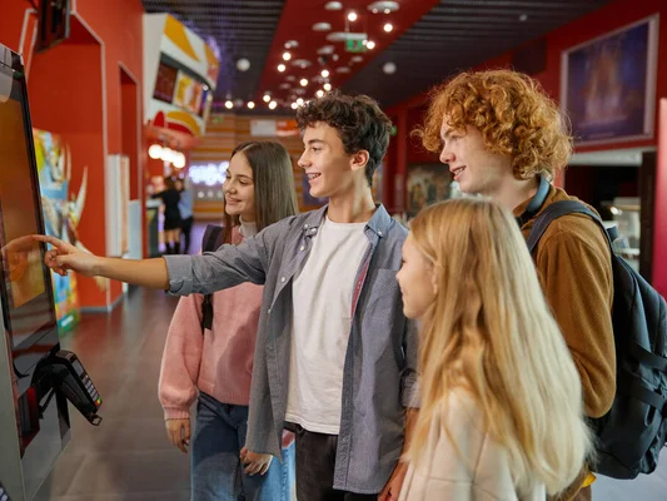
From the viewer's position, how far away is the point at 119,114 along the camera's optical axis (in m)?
8.05

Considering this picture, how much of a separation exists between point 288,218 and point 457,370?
0.82m

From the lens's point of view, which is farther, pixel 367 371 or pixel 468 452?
pixel 367 371

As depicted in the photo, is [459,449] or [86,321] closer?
[459,449]

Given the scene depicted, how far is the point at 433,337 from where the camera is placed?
114 cm

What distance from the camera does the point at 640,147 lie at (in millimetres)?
8610

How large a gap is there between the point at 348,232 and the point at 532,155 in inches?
18.7

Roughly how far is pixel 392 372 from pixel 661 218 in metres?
7.96

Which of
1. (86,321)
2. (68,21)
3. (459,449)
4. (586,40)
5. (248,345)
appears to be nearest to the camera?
(459,449)

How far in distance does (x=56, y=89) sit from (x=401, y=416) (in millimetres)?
6625

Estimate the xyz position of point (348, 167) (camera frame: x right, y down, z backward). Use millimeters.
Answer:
(38, -211, -1706)

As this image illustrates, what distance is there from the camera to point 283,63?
45.4 feet

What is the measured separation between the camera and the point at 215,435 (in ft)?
6.68

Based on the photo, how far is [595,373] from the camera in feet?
4.39

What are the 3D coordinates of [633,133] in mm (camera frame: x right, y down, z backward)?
(3845, -1498, -8679)

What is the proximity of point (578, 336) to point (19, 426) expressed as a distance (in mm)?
1115

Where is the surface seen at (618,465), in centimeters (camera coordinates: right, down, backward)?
(62, 47, -148)

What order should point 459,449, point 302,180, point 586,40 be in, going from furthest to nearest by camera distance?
point 302,180 → point 586,40 → point 459,449

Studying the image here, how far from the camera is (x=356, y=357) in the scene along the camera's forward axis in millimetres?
1567

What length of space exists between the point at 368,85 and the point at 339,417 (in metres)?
16.0

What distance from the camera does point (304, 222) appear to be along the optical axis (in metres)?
1.75

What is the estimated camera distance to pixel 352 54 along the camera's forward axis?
42.2 feet
